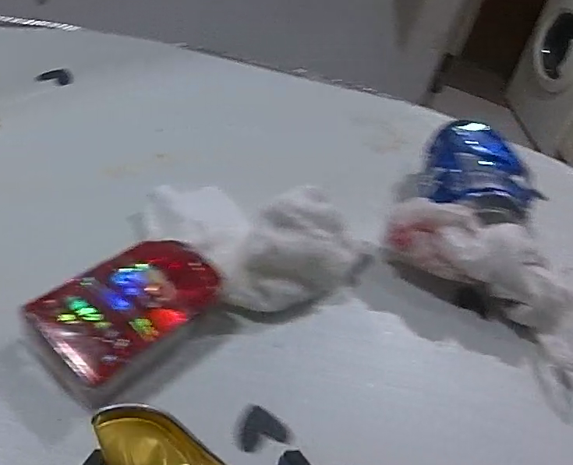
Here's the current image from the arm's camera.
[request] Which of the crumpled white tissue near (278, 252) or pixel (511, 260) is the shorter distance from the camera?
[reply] The crumpled white tissue near (278, 252).
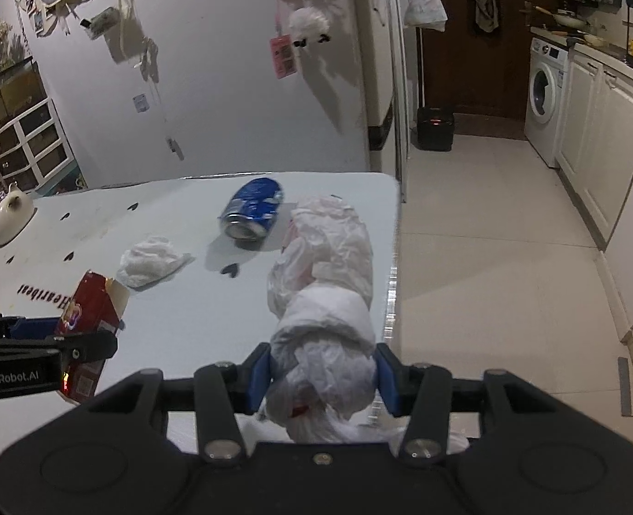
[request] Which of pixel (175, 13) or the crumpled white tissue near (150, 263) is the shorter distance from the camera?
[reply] The crumpled white tissue near (150, 263).
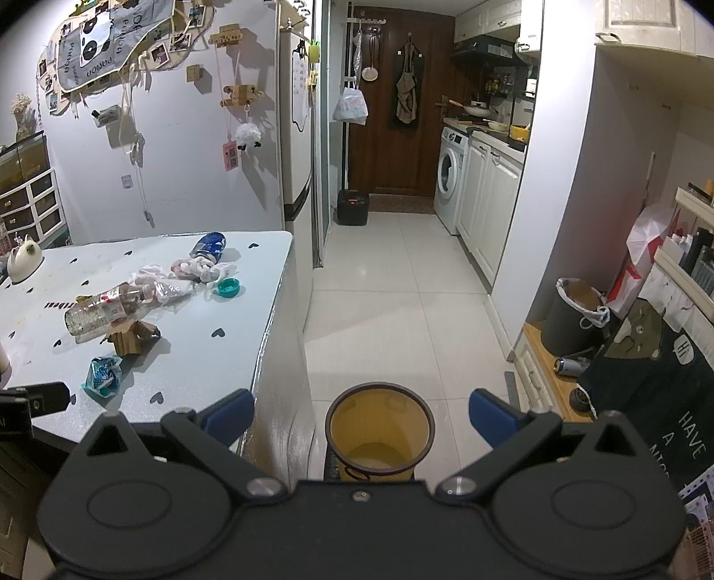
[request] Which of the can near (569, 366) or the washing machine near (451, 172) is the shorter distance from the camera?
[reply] The can.
